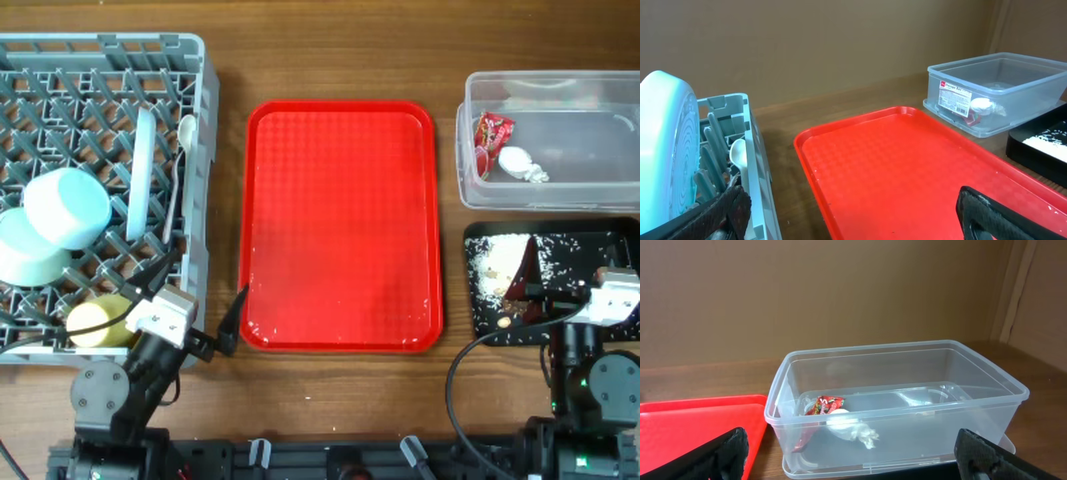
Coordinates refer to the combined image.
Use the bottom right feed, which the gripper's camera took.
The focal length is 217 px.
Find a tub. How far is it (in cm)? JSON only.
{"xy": [906, 360], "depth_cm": 40.4}
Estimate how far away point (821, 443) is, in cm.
25.3
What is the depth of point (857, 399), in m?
0.413
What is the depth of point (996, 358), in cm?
56.4
